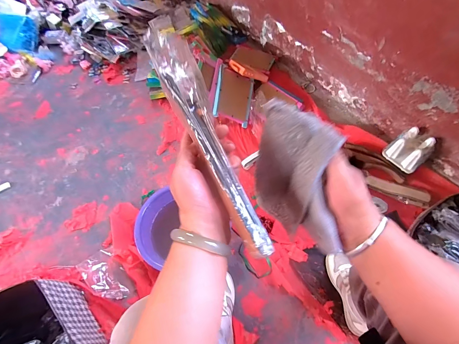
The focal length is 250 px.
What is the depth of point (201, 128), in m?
0.279
